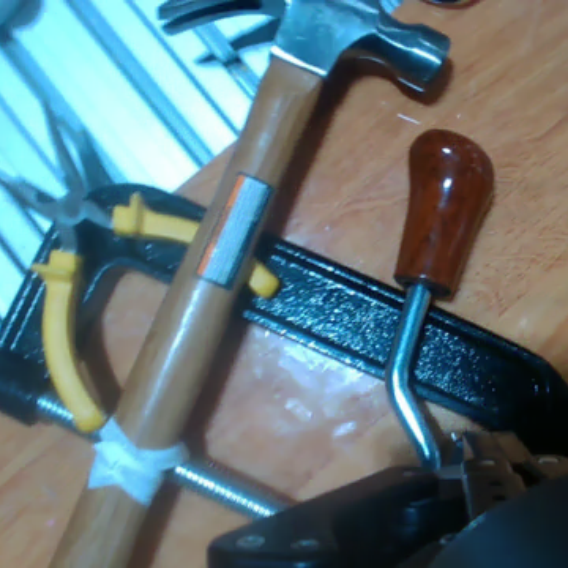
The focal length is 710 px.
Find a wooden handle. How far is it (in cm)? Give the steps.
Location: (448, 160)
Endpoints: (435, 294), (456, 135)
Size in the image = sqrt((456 - 435)**2 + (294 - 135)**2) = 160 px
Physical size ~ 7.5 cm
Depth = focal length * physical size / size in the image = 710 * 7.5 / 160 = 33.3 cm
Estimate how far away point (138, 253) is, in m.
0.364
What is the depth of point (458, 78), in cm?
38.7
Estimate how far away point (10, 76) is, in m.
0.398
